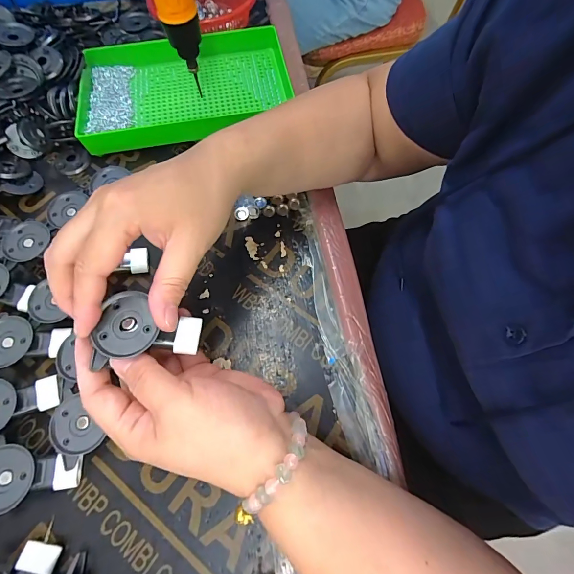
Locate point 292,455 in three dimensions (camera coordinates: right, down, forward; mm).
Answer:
(3, 94, 213)

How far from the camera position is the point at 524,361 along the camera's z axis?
206 mm

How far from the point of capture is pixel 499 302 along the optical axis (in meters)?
0.219

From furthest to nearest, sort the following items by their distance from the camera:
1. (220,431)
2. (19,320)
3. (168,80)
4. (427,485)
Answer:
(168,80), (427,485), (19,320), (220,431)

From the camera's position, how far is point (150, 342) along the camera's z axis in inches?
9.01

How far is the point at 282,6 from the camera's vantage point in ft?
1.590

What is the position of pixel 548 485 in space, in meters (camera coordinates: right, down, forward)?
(0.154, 0.116, 0.225)

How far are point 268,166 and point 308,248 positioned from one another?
113 mm

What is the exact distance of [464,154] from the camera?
244 millimetres

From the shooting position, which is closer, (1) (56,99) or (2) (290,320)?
(2) (290,320)

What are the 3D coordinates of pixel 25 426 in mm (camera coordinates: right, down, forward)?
(-221, 116, 312)

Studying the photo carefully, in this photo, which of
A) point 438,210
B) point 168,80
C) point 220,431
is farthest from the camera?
point 168,80

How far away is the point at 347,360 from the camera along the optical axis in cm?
32.8

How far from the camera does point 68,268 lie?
0.217m

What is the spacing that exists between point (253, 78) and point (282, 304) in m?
0.299

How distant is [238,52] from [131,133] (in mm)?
190

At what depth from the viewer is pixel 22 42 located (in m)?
0.382

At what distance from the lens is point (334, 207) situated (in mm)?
381

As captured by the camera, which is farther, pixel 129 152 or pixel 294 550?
pixel 129 152

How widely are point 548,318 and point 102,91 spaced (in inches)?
19.57

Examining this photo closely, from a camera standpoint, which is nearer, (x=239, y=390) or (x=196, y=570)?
(x=239, y=390)

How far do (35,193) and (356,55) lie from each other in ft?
2.819

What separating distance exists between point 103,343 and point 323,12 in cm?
90.7
